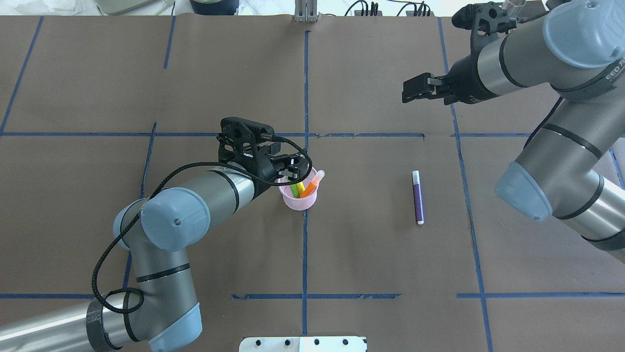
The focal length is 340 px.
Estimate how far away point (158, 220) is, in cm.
41.6
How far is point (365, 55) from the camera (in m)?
0.988
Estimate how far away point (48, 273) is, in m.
0.765
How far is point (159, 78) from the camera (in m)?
0.954
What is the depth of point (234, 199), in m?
0.488
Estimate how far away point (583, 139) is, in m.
0.403
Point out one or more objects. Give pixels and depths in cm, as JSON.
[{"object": "purple highlighter pen", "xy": [419, 201], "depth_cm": 82.8}, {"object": "aluminium frame post", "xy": [305, 11], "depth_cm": 99.3}]
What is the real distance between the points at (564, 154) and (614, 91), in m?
0.082
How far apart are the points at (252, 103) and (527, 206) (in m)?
0.704
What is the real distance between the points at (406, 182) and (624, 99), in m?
0.494
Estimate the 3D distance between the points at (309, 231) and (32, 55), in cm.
94.6
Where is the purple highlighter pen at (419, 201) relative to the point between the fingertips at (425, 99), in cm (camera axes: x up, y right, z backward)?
-20.9, 4.3, -17.5
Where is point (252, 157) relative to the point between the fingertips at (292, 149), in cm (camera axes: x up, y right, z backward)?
-2.5, -5.0, 17.3
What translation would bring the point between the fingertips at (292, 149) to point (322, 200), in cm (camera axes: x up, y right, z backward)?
-11.2, 6.5, -13.5
